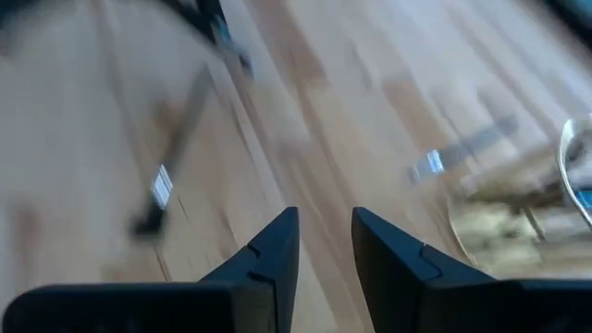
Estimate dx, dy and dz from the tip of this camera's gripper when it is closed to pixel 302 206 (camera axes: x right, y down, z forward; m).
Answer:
(-0.010, 0.013, 0.125)

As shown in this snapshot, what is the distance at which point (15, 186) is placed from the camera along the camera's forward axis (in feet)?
0.689

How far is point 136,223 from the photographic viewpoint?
0.693 feet

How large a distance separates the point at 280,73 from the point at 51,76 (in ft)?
0.634

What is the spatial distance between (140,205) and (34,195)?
72 mm

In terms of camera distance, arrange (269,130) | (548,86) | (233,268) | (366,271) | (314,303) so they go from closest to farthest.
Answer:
1. (233,268)
2. (366,271)
3. (314,303)
4. (269,130)
5. (548,86)

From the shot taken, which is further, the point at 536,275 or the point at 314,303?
the point at 536,275

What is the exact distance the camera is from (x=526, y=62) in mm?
336

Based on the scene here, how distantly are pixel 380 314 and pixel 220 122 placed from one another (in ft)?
0.688

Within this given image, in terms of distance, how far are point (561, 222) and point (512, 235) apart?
4.4cm

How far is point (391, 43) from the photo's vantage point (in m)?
0.318

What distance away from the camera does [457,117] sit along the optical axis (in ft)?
0.953

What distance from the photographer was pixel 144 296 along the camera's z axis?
0.034 meters

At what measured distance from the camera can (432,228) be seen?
0.241 metres

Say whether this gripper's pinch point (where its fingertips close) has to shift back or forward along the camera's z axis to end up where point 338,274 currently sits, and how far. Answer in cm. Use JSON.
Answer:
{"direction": "forward", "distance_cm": 10.8}

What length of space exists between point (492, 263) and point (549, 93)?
0.696ft

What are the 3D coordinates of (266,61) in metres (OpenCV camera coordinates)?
(-0.033, -0.100, 0.286)

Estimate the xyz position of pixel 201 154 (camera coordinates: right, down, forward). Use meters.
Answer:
(-0.081, -0.010, 0.239)

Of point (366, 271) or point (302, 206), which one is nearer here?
point (366, 271)

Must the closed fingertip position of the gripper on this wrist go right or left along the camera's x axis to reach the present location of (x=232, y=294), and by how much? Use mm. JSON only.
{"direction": "left", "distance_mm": 18}

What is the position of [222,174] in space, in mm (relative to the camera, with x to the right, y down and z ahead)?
(-62, 6, 235)

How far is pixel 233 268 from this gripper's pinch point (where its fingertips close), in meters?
0.053

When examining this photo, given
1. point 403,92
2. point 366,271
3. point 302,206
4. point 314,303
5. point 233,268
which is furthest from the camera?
point 403,92

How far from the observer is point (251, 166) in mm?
241

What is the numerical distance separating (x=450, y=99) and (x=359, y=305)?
0.216 meters

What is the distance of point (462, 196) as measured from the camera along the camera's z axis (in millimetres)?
249

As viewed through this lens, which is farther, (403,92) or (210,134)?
(403,92)
